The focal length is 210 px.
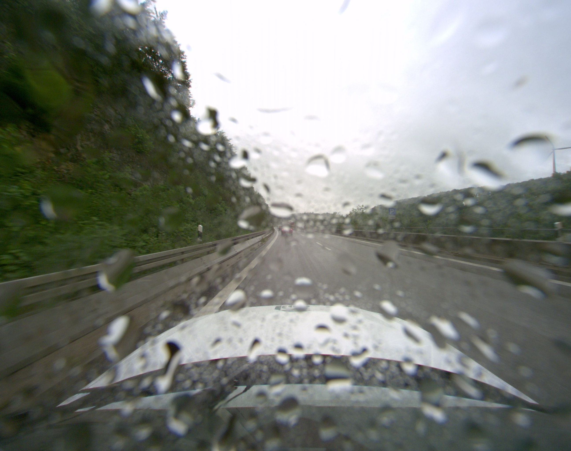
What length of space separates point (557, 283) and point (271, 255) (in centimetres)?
949

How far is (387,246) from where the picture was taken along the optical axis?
1427cm

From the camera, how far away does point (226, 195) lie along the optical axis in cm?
3617

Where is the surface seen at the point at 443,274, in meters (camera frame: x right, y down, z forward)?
(4.49, 1.46, 6.24)

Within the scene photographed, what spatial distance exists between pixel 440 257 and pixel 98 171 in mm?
14556

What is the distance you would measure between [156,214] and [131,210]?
3.74 feet

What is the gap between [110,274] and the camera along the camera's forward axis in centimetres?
364

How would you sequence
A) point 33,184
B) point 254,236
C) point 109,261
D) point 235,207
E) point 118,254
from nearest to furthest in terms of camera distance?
point 109,261
point 118,254
point 33,184
point 254,236
point 235,207

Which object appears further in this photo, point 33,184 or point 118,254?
point 33,184

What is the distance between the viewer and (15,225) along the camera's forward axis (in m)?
3.91

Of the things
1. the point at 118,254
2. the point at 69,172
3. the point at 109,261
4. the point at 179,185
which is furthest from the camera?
the point at 179,185

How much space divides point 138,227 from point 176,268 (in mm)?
3759

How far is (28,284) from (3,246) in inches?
29.7

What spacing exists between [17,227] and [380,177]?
18455 mm

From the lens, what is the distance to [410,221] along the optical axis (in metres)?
26.3

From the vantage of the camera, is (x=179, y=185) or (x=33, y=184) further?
(x=179, y=185)

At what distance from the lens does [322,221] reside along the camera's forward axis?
215ft

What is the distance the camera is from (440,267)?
24.0ft

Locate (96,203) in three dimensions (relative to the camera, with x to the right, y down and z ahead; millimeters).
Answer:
(-6595, -704, 7317)

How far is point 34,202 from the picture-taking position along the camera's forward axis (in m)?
4.76

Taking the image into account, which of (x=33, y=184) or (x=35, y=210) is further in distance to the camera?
(x=33, y=184)

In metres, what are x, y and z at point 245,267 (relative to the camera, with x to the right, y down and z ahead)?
(-1.64, 1.59, 8.04)

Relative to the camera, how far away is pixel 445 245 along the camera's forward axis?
36.8 ft
